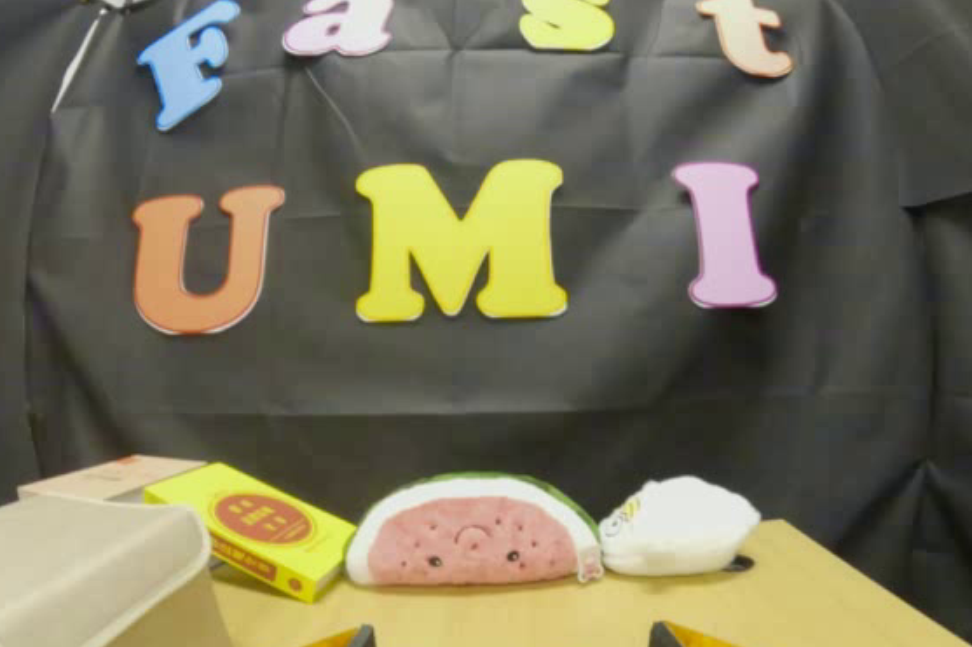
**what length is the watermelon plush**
roughly 27.7 cm

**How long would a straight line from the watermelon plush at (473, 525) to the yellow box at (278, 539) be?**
roughly 24.1 cm

